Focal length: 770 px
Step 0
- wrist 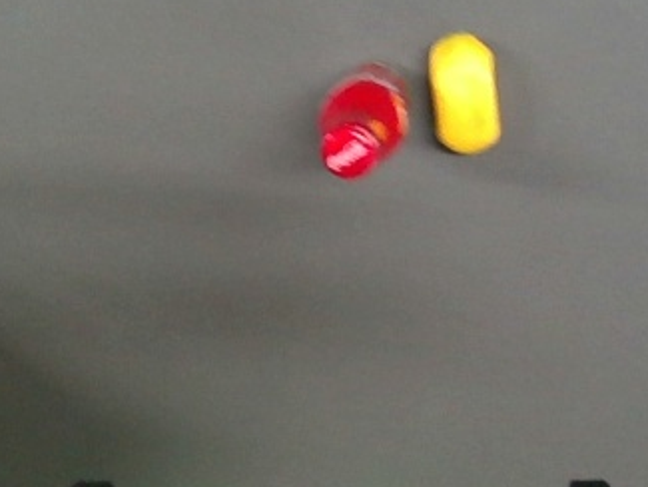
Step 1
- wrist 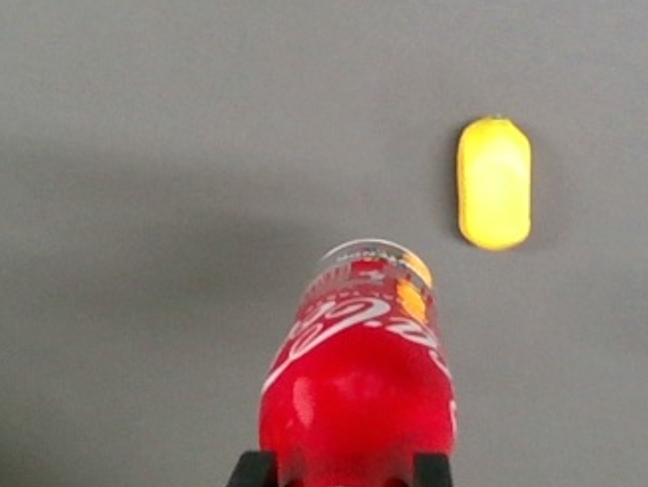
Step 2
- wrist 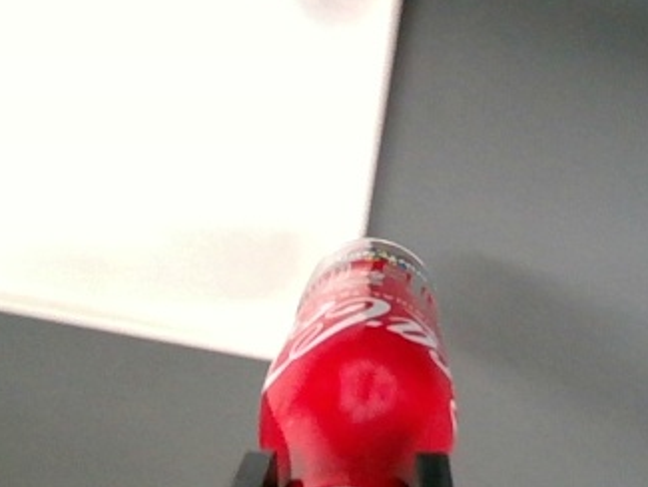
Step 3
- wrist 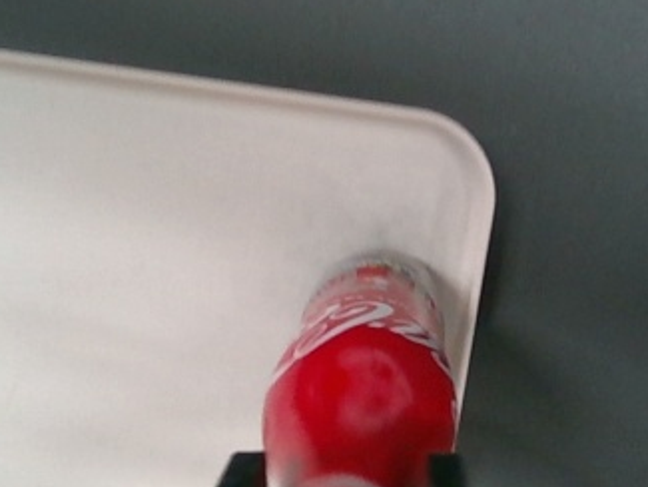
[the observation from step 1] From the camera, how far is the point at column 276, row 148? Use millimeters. Approximately 503 millimeters.
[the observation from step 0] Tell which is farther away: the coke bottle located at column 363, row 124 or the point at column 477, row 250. My answer is the point at column 477, row 250.
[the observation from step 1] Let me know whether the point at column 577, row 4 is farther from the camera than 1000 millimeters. No
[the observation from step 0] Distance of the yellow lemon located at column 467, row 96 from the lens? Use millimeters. That's 509 millimeters.
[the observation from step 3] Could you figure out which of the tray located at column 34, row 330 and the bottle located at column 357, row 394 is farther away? I think the tray.
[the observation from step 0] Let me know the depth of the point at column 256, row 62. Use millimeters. 564 millimeters, roughly.
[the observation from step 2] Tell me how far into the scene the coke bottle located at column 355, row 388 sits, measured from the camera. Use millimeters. The camera is 177 millimeters from the coke bottle located at column 355, row 388.
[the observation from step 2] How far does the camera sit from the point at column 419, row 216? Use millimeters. The camera is 386 millimeters from the point at column 419, row 216.
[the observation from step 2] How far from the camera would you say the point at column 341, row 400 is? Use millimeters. Somewhere near 175 millimeters.
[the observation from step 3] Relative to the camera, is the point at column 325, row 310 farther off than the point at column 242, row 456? Yes
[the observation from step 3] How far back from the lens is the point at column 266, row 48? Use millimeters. Looks like 323 millimeters.
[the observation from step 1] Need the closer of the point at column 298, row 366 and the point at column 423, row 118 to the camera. The point at column 298, row 366.
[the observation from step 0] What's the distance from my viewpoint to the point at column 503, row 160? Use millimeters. That's 566 millimeters.
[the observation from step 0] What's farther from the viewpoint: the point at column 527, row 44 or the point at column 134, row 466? The farther one is the point at column 134, row 466.
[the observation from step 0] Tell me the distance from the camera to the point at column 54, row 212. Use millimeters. Close to 625 millimeters.
